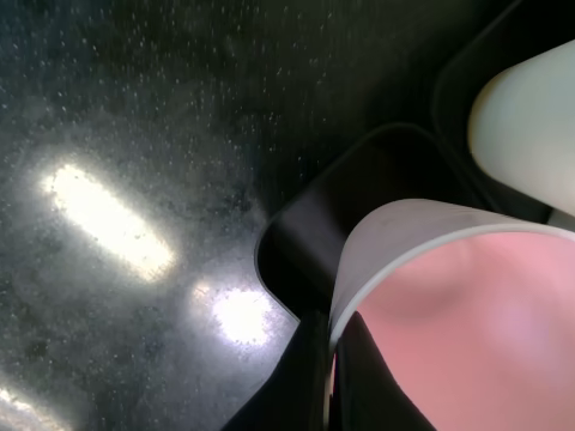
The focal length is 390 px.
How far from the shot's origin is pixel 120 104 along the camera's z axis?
17.5cm

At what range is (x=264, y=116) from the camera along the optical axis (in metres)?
0.184

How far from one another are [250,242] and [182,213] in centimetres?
3.6

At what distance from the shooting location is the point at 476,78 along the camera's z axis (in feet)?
0.600

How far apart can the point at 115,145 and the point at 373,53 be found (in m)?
0.127

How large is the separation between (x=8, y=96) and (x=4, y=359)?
4.80 inches

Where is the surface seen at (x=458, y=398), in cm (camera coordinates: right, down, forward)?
(5.6, 6.0, 12.3)

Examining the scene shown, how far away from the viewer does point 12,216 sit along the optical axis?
7.04 inches

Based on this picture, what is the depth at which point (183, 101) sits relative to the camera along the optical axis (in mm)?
179

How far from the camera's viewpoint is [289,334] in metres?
0.209

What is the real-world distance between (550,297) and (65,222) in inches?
7.70

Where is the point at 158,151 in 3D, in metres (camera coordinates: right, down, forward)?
(-0.059, -0.029, 0.181)

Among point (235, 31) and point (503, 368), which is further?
point (235, 31)

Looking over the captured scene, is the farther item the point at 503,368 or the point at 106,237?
the point at 106,237

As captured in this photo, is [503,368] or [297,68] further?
[297,68]

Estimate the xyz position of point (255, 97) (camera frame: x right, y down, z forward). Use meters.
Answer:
(-0.014, -0.055, 0.182)

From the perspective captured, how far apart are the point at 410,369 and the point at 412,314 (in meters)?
0.026

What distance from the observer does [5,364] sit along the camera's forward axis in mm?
192

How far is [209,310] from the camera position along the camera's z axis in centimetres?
20.0

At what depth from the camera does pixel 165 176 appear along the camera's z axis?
7.24 inches

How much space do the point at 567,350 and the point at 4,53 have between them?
23.3cm
